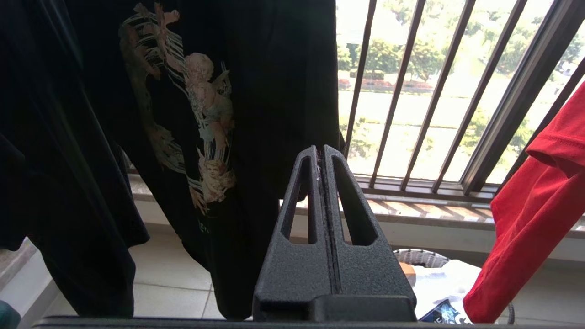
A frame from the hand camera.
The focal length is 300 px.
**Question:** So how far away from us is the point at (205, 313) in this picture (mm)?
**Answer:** 1153mm

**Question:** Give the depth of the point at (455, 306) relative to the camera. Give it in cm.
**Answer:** 82.0cm

